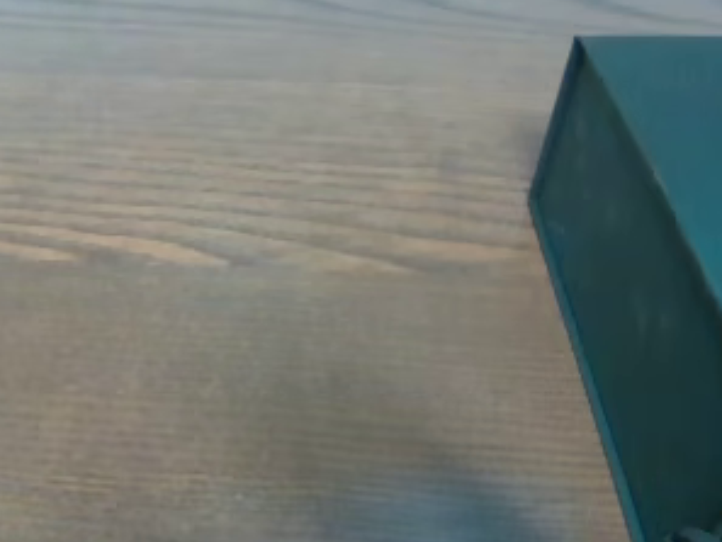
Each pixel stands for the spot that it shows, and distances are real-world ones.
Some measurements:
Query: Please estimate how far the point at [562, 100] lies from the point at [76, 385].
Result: about 21.3 cm
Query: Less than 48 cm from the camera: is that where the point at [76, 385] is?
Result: yep
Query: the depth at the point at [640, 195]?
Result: about 24.9 cm
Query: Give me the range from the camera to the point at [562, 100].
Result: about 31.7 cm
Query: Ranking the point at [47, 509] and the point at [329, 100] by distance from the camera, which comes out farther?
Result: the point at [329, 100]
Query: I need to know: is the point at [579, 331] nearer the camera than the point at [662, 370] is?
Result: nope
